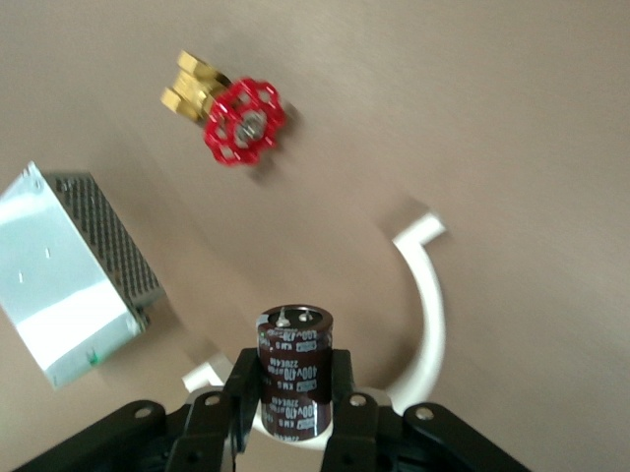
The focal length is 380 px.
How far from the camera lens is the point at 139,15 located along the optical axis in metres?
0.250

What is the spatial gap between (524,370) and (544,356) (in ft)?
0.046

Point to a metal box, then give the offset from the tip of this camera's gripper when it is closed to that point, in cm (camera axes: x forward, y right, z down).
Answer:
[70,275], offset (8.8, -15.5, -3.8)

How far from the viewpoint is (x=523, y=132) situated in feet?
0.663

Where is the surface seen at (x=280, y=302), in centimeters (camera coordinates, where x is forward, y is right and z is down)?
(25.6, -2.5, 4.2)

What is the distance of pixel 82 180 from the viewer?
0.896ft

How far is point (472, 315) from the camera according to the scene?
22.5 cm

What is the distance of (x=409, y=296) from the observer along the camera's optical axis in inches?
9.16

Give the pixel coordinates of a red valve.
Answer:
(244, 120)

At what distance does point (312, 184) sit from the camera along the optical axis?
0.237m

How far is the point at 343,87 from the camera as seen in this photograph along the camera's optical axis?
0.731ft

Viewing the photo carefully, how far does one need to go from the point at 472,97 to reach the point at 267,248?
15.1 centimetres

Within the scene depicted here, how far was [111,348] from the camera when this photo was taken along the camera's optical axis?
25.3cm

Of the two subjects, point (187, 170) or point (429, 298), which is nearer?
point (429, 298)

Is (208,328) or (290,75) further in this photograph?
(208,328)

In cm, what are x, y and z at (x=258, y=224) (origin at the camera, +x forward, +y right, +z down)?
(25.1, -3.9, -1.0)

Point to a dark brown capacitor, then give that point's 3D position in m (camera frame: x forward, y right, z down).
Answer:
[293,366], at (0.140, -0.009, 0.046)

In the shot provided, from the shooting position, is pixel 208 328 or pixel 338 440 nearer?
pixel 338 440

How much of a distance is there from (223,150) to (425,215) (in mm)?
121

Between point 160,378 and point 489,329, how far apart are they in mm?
240
